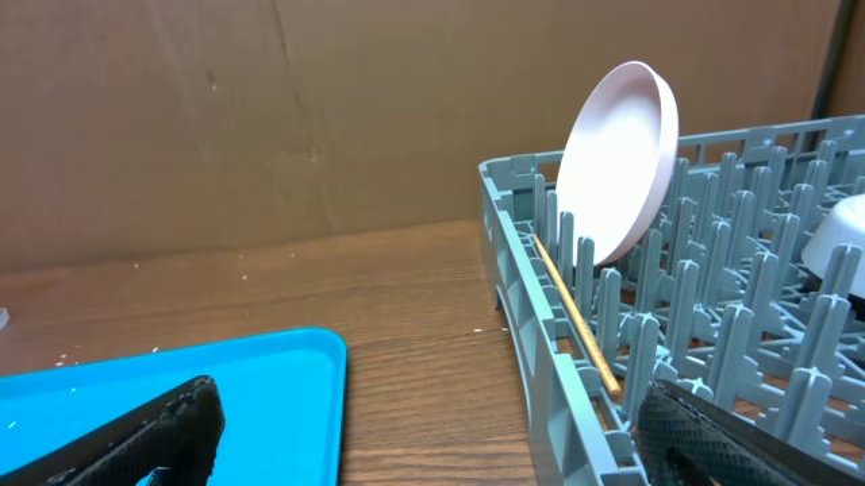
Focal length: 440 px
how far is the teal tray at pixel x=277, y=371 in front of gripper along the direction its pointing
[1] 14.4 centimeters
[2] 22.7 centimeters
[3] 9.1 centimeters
[2] 22.7 centimeters

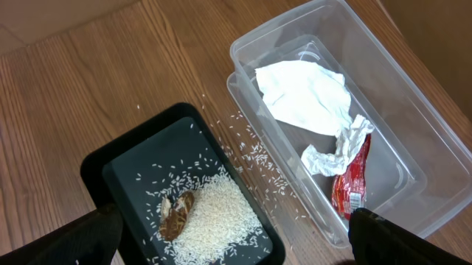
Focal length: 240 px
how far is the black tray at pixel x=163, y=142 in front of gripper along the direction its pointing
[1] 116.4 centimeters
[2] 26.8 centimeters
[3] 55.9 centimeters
[2] 26.8 centimeters

